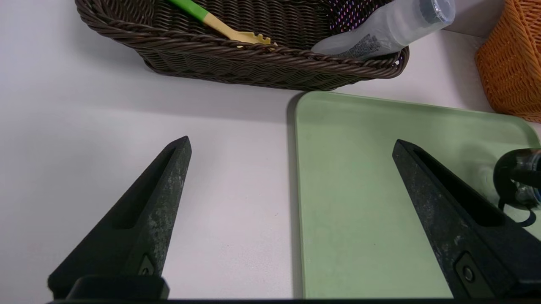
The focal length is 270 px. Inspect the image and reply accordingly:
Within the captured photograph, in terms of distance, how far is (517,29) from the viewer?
36.3cm

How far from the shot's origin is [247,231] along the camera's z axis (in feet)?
0.888

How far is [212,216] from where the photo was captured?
268mm

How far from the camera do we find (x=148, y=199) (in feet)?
0.279

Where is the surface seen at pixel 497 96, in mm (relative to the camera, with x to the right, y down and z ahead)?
(342, -86, 405)

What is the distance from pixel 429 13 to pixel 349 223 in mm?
210

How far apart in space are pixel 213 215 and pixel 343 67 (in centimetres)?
18.6

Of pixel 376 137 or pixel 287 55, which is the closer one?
pixel 287 55

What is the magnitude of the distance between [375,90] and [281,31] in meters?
0.150

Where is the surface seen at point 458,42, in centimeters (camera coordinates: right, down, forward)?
(32.0, -18.9, 45.8)

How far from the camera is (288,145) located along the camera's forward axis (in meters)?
0.314

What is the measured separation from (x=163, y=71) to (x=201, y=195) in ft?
0.464

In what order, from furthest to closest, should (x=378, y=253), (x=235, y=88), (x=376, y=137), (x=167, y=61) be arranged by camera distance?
(x=376, y=137), (x=235, y=88), (x=378, y=253), (x=167, y=61)

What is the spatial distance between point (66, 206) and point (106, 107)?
0.104m

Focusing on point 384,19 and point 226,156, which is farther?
point 226,156

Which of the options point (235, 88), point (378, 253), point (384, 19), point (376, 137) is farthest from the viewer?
point (376, 137)

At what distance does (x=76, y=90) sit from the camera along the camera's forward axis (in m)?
0.279

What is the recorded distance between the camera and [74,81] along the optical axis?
282mm

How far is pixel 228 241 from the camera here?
0.263 meters

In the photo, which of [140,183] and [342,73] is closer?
[140,183]

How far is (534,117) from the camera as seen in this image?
0.403 meters

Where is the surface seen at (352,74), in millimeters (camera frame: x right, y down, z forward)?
(77, -74, 254)

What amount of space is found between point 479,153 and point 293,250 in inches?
12.03
